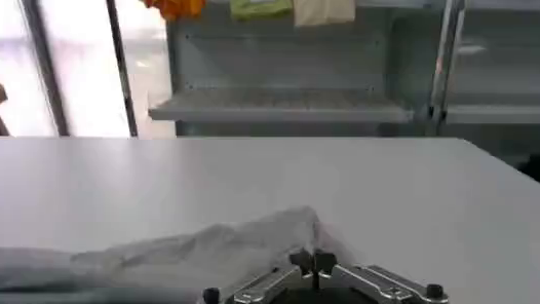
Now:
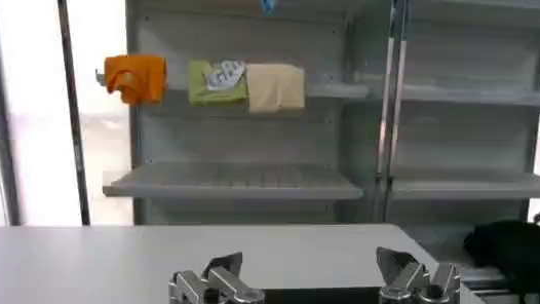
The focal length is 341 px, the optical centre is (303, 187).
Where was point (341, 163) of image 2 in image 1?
[387, 88]
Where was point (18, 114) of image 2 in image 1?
[61, 42]
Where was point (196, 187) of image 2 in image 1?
[240, 110]
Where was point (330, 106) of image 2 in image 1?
[378, 24]
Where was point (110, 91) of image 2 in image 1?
[148, 6]
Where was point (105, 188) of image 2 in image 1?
[150, 111]
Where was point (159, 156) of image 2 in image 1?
[199, 80]
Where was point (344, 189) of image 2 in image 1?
[392, 111]
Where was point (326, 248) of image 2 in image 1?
[393, 157]
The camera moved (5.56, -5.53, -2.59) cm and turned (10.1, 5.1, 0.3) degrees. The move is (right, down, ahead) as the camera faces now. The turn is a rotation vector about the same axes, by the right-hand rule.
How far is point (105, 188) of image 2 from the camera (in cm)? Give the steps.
In image 1: (150, 111)
Lens distortion: small
With the camera's turn undone = (150, 111) rotated by (-10.1, -5.1, -0.3) degrees = (116, 171)
Parallax in y = 171 - 188 = -17 px
Pixels from centre = 171 - 187 = -16 px
Depth = (focal length * move down - pixels from centre * move ahead) / parallax = (341 * (-5.53) - (-16) * (-2.59)) / (-17) = (-1885.73 - 41.44) / (-17) = -1927.17 / (-17) = 113.4 cm
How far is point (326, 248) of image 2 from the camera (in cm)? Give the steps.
In image 1: (393, 157)
Lens distortion: small
With the camera's turn undone = (393, 157) rotated by (-10.1, -5.1, -0.3) degrees = (361, 217)
Parallax in x = 361 - 326 = 35 px
Pixels from centre = 361 - 303 = 58 px
Depth = (focal length * move right - pixels from centre * move ahead) / parallax = (341 * 5.56 - 58 * (-2.59)) / 35 = (1895.96 - (-150.22)) / 35 = 2046.18 / 35 = 58.5 cm
